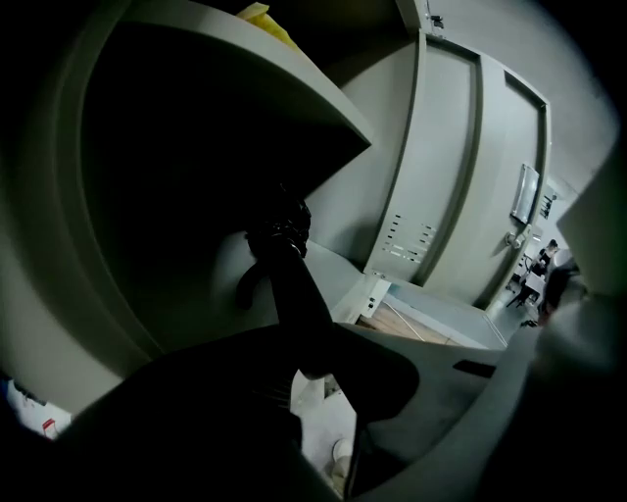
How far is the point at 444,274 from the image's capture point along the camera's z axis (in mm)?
184

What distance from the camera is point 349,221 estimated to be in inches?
9.82

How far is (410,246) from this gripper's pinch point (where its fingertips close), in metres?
0.180

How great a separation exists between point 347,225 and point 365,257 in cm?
6.5

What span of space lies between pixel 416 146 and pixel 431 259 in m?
0.167

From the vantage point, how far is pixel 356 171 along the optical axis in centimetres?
21.5

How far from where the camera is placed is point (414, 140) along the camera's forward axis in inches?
5.94

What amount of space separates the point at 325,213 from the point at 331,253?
78mm

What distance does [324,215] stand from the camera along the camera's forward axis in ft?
0.903

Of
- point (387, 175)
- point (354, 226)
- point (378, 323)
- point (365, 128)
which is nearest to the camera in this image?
point (365, 128)

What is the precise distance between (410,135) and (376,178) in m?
0.077

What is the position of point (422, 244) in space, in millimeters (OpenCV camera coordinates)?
(165, -9, 196)

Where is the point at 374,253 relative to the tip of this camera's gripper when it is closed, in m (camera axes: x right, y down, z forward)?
(0.084, -0.049, 0.106)

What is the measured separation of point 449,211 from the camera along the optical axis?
0.536 ft

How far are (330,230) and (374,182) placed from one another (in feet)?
0.380

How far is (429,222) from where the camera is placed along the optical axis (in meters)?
0.182

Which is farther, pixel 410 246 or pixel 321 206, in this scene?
pixel 321 206

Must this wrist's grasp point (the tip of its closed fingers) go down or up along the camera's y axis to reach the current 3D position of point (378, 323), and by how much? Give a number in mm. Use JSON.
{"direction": "down", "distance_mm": 524}

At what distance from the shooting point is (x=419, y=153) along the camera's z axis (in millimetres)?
155

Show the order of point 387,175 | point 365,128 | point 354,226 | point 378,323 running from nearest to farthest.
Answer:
1. point 365,128
2. point 387,175
3. point 354,226
4. point 378,323

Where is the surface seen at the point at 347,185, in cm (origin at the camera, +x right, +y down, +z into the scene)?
(5.5, -10.8, 23.2)

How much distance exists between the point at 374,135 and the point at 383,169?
0.178ft

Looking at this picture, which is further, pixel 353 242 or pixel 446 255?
pixel 353 242

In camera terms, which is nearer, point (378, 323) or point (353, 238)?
point (353, 238)

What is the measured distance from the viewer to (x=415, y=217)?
18.8 centimetres

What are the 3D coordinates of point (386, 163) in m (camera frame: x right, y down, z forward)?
(0.105, -0.127, 0.184)
